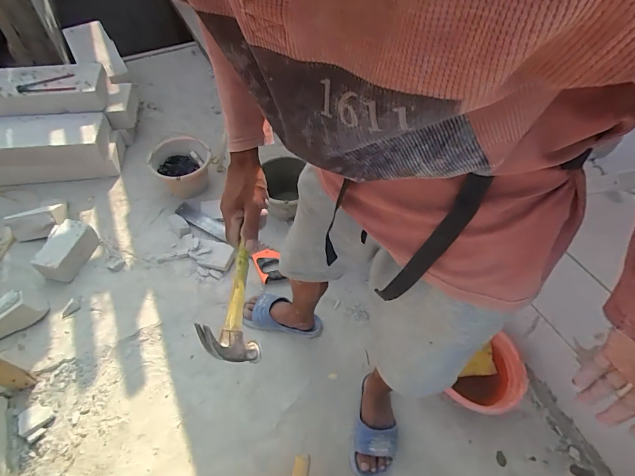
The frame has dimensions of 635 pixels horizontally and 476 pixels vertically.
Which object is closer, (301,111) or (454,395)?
(301,111)

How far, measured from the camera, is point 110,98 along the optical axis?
4.600 ft

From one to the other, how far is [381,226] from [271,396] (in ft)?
2.458

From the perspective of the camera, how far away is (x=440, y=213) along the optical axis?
401 millimetres

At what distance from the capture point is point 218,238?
1272 mm

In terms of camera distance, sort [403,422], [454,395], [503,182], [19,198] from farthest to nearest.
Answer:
[19,198] > [403,422] > [454,395] > [503,182]

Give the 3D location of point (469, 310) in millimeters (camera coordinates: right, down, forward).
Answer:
(191, 91, 468)

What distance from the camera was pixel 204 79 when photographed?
187.4 centimetres

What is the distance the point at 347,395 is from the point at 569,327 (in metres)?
0.583

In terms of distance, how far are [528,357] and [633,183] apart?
22.65 inches

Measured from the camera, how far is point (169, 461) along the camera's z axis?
908mm

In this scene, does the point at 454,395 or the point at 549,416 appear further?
the point at 549,416

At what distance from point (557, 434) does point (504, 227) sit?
0.908 meters

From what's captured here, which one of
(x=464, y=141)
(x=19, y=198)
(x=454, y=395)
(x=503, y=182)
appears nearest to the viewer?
(x=464, y=141)

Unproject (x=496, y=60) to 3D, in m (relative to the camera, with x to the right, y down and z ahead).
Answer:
(0.068, -0.068, 0.142)

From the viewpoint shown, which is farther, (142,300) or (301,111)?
(142,300)

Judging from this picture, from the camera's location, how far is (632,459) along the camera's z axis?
2.872 ft

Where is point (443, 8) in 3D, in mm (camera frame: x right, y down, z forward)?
(48, -89, 142)

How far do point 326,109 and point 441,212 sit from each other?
22.6 cm

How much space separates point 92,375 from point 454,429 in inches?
40.15

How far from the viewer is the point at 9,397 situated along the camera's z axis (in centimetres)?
89.5

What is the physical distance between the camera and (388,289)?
1.667 feet

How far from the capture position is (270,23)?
0.631 feet
